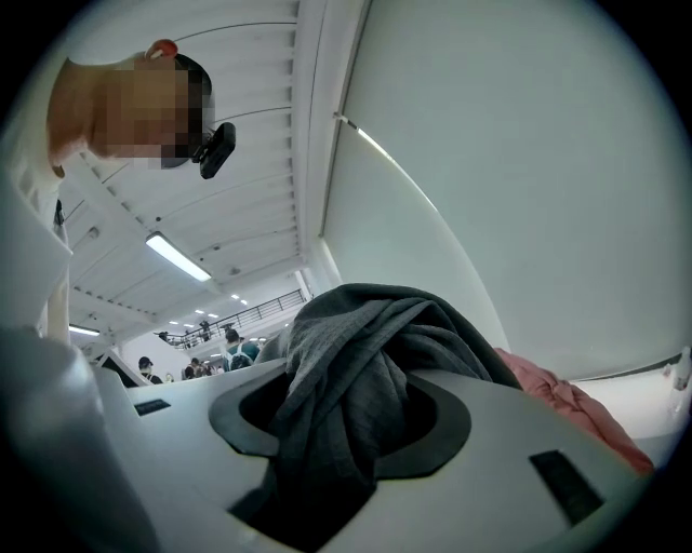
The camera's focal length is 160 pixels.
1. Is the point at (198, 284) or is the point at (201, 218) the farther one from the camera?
The point at (198, 284)
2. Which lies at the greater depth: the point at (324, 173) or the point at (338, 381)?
The point at (324, 173)
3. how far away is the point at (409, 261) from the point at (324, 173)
About 45.9 inches
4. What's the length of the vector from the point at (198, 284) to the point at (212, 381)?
About 129.6 inches
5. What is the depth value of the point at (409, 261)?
About 39.9 inches
